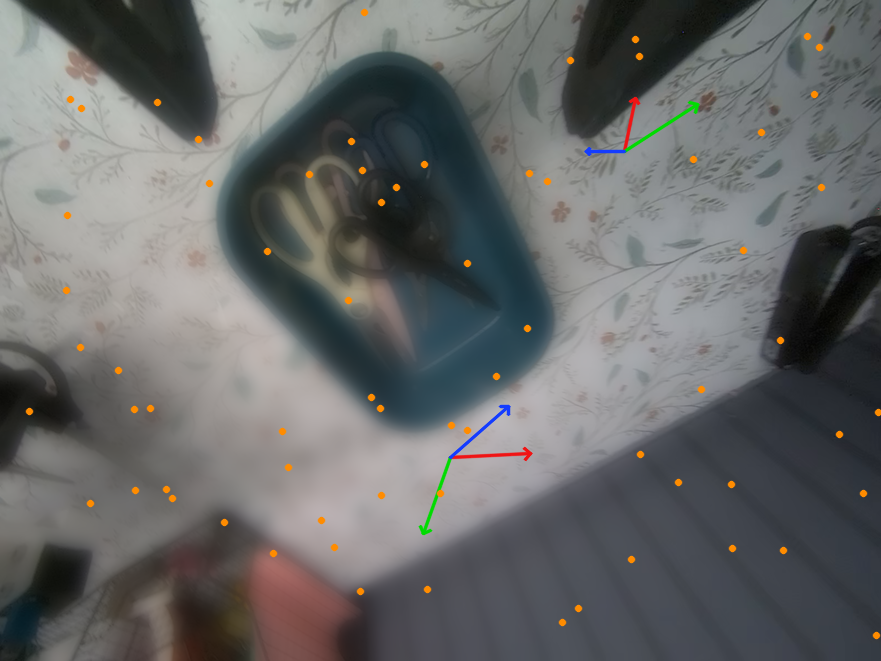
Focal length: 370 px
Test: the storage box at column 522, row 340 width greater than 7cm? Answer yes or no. Yes
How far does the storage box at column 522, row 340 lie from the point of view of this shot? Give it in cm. About 31.8cm.
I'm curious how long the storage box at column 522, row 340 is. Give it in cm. That's around 24.5cm.
